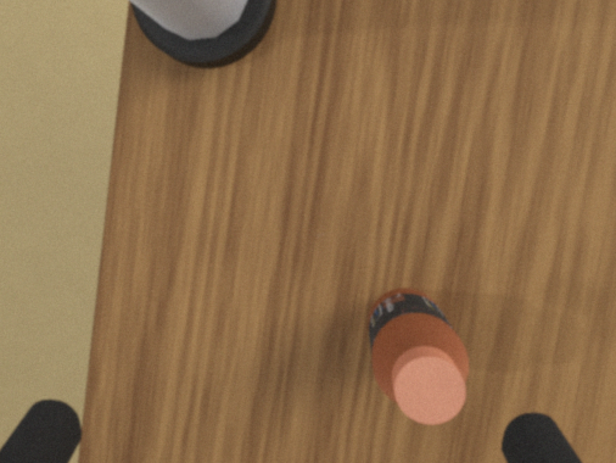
Let me know the depth of the bottle near 418,356. (Unit: cm) A rough figure will do. The bottle near 418,356 sits 21 centimeters from the camera.
Let me know the depth of point 76,89. (Unit: cm) A rough figure will do. Point 76,89 sits 124 centimeters from the camera.
Let me know the depth of point 593,183. (Unit: cm) A rough figure will do. Point 593,183 sits 28 centimeters from the camera.
Let me know the depth of point 504,138. (Unit: cm) A rough figure will do. Point 504,138 sits 29 centimeters from the camera.
Let me know the depth of point 410,189. (Unit: cm) A rough figure will do. Point 410,189 sits 29 centimeters from the camera.
Let me know the depth of point 336,107. (Unit: cm) A rough figure will do. Point 336,107 sits 29 centimeters from the camera.
the depth at point 419,450? (Unit: cm) A rough figure will do. Measured from the camera, point 419,450 is 31 centimeters away.
